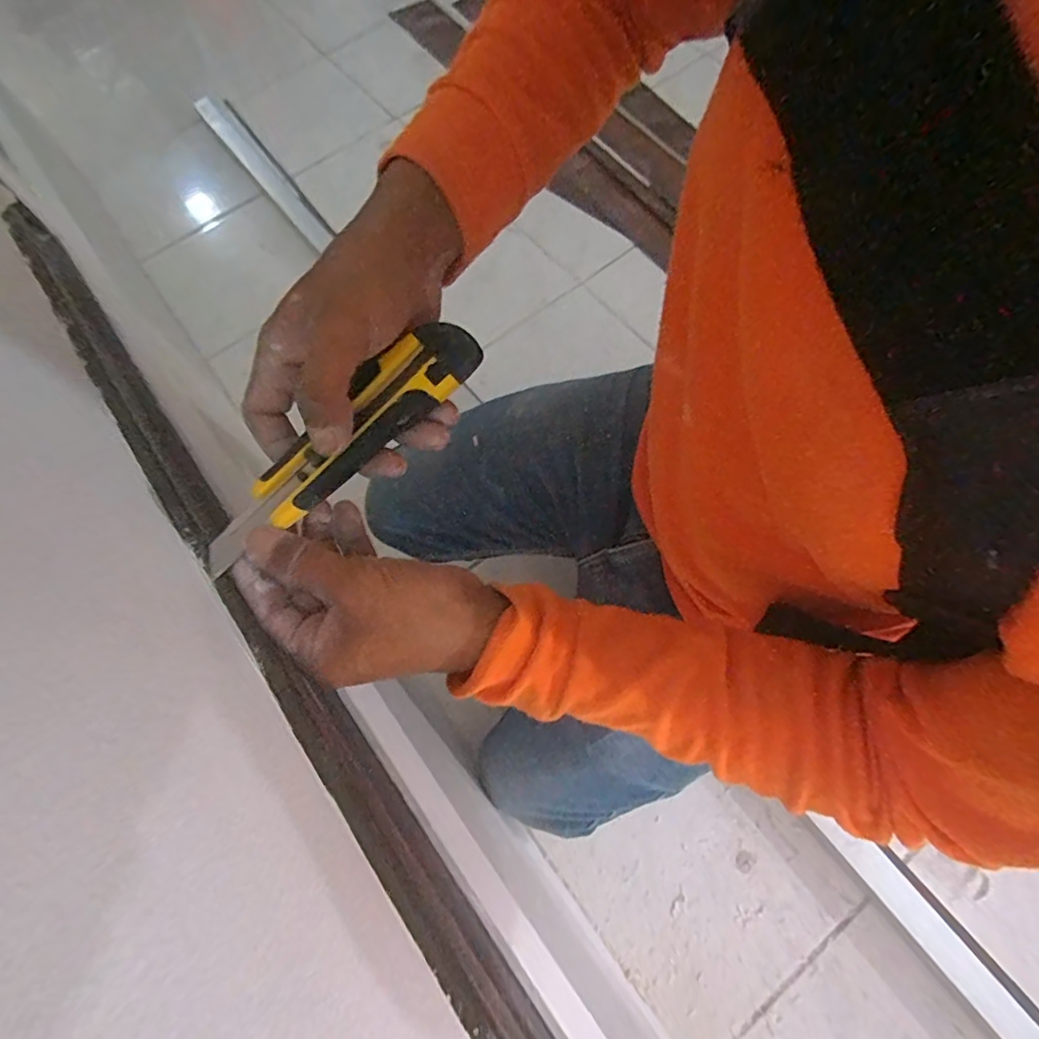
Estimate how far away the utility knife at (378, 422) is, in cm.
28.6
